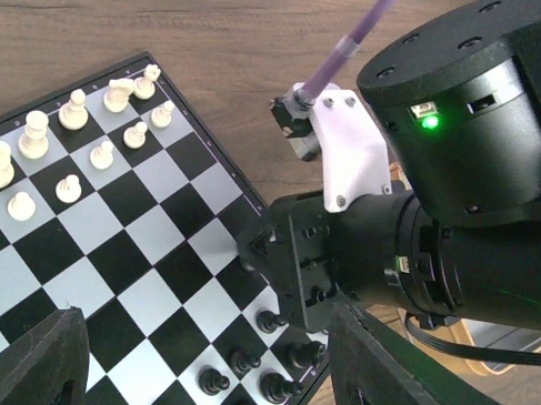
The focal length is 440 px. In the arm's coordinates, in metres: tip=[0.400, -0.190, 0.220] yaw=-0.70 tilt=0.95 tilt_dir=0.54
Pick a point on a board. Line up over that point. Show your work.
Board: pixel (139, 254)
Where the gripper would land: (77, 362)
Gap right in the picture: about 0.033 m
Gap up in the picture: about 0.068 m
Picture right, in the arm's axes = (cos(yaw), sin(yaw)) = (cos(-0.70), sin(-0.70)) = (0.765, -0.644)
Picture up, in the arm's axes = (-sin(yaw), cos(yaw)) = (0.644, 0.765)
Move = gap right * picture right + gap up * picture up = 0.033 * (0.765, -0.644) + 0.068 * (0.644, 0.765) = (0.069, 0.031) m
Target = tip + move = (0.400, -0.190) + (0.069, 0.031) = (0.469, -0.159) m
Distance to move = sqrt(0.069^2 + 0.031^2) = 0.076 m
Lined up already (within 0.02 m)? 0.076 >= 0.02, so no
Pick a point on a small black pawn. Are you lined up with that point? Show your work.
Small black pawn: pixel (277, 390)
Where the gripper would land: (77, 362)
Gap right in the picture: about 0.129 m
Gap up in the picture: about -0.015 m
Picture right, in the arm's axes = (cos(yaw), sin(yaw)) = (cos(-0.70), sin(-0.70)) = (0.765, -0.644)
Picture up, in the arm's axes = (-sin(yaw), cos(yaw)) = (0.644, 0.765)
Move = gap right * picture right + gap up * picture up = 0.129 * (0.765, -0.644) + (-0.015) * (0.644, 0.765) = (0.089, -0.095) m
Target = tip + move = (0.400, -0.190) + (0.089, -0.095) = (0.489, -0.285) m
Distance to move = sqrt(0.089^2 + (-0.095)^2) = 0.130 m
Lined up (within 0.02 m)? 0.130 >= 0.02, so no
